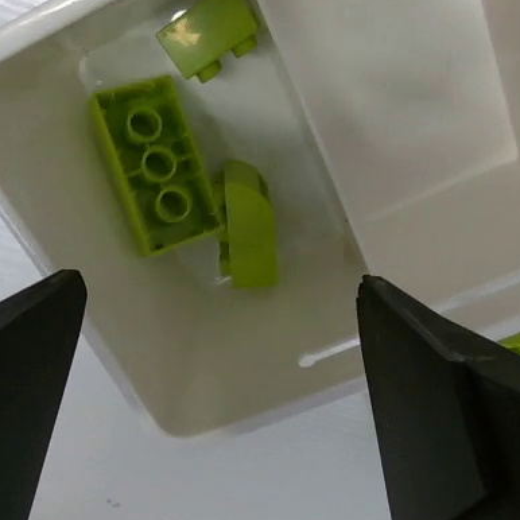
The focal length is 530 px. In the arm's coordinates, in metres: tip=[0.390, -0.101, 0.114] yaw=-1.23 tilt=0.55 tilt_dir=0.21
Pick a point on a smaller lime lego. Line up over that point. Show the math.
Smaller lime lego: pixel (218, 26)
Spot straight below the gripper: (208, 214)
Offset right in the picture: about 0.005 m
Offset up in the picture: about 0.070 m
Picture right, in the arm's axes = (cos(yaw), sin(yaw)) = (cos(-1.23), sin(-1.23)) = (0.334, -0.942)
Picture up, in the arm's axes = (-sin(yaw), cos(yaw)) = (0.942, 0.334)
Move = offset right * picture right + offset up * picture up = 0.005 * (0.334, -0.942) + 0.070 * (0.942, 0.334) = (0.068, 0.019) m
Goal = tip + move = (0.390, -0.101) + (0.068, 0.019) = (0.458, -0.082) m
Distance to move = sqrt(0.068^2 + 0.019^2) = 0.071 m
Already lined up (within 0.02 m)? 0.071 >= 0.02, so no
